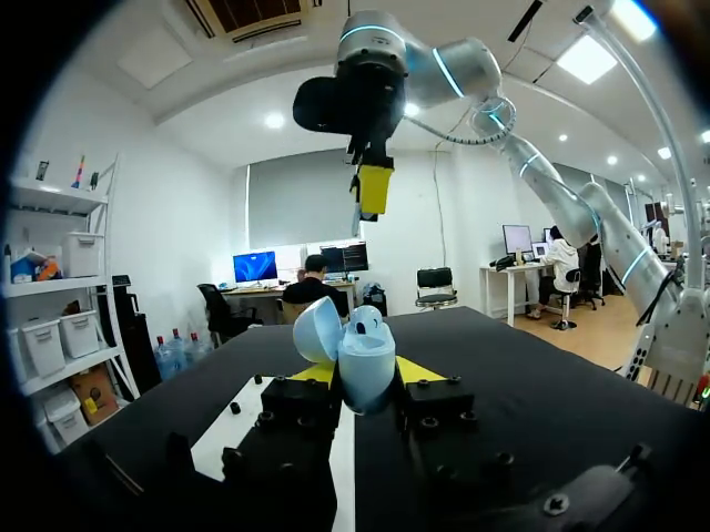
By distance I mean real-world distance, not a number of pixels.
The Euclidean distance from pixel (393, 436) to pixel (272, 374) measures 23 cm.
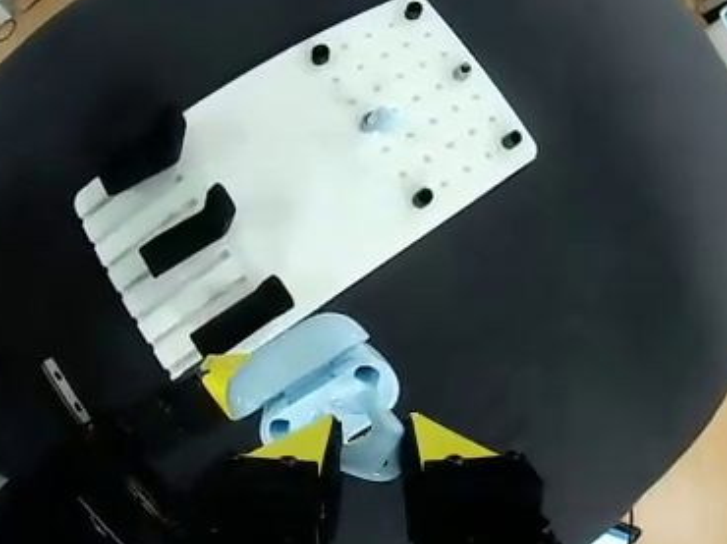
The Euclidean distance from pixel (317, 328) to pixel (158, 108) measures 23 cm.
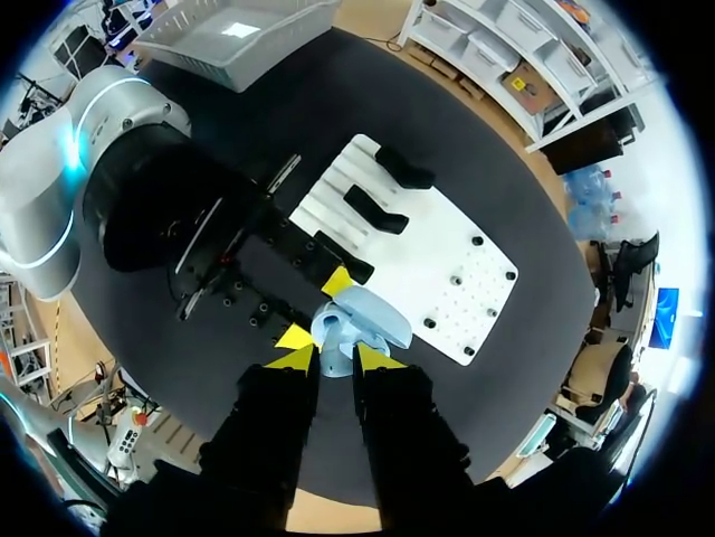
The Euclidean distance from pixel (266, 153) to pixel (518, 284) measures 39 cm.
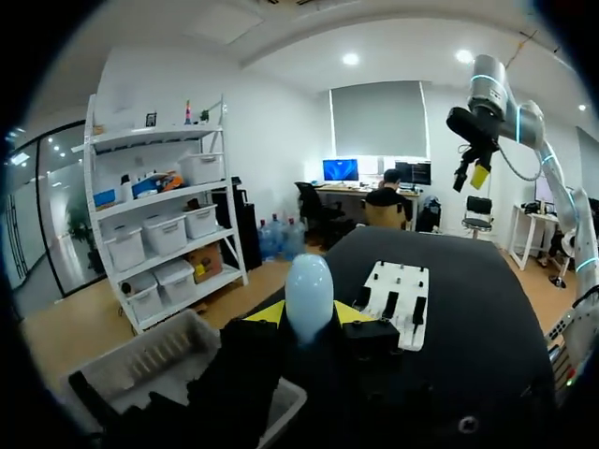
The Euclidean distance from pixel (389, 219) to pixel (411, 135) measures 160 cm.
